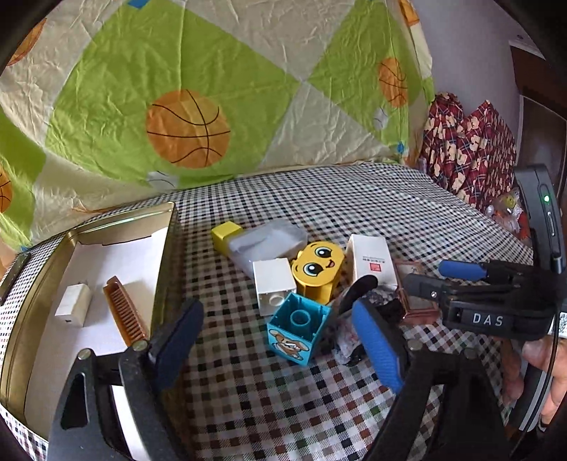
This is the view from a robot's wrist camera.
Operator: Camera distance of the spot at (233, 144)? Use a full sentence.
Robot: From where the picture was taken, the spot at (233, 144) is about 14.9 inches away.
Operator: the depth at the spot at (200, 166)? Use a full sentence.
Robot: The distance from the camera to the spot at (200, 166) is 14.8 inches.
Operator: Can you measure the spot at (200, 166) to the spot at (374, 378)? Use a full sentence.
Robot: A string stretched from the spot at (200, 166) to the spot at (374, 378) would measure 16.3 inches.
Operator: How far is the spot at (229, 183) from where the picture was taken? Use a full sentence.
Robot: The distance between the camera and the spot at (229, 183) comes out to 17.3 inches.
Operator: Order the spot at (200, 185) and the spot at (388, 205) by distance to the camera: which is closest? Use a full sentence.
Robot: Depth-wise, of the spot at (200, 185) and the spot at (388, 205), the nearer is the spot at (388, 205).
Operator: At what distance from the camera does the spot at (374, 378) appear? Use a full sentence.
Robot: From where the picture was taken, the spot at (374, 378) is about 4.9 inches away.
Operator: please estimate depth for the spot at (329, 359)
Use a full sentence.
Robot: Relative to the camera, the spot at (329, 359) sits at a depth of 5.6 inches.
